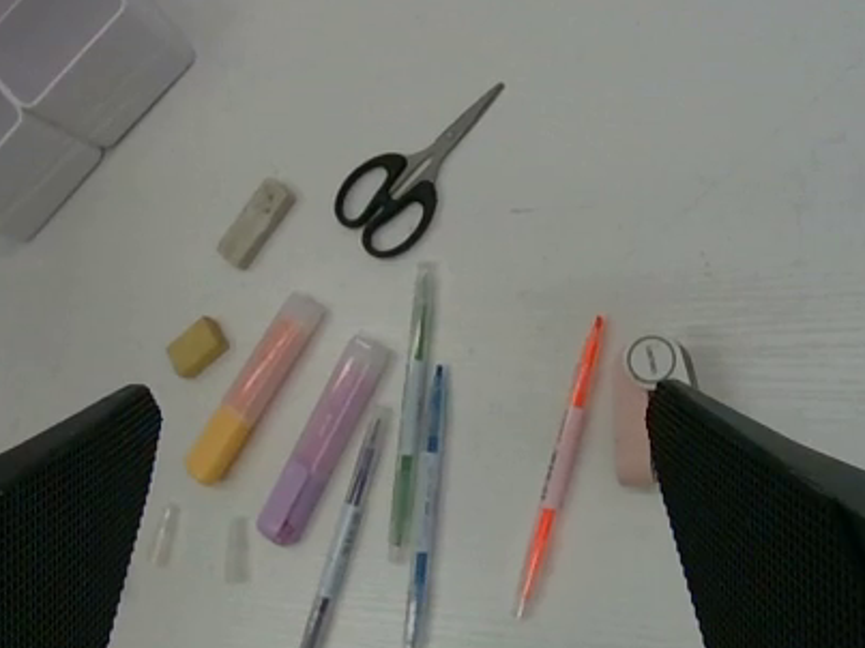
The left/right gap between the gripper fingers and the thin orange pen located at (572, 430) measures 3.0in to the right.
Lining my fingers up with the blue pen located at (428, 473) takes a sideways move of 0.4in to the right.
From the end effector fingertips to the green pen located at (423, 299) it is 11.7in.
The forward distance from the fingertips along the tool axis to the pink-purple highlighter located at (290, 505) is 4.3in.
The fingertips would draw level with the thin orange pen located at (572, 430) after a forward move of 4.6in.
Relative to the jaws, the side-to-side position of the small tan eraser located at (200, 344) is 4.7in to the left.
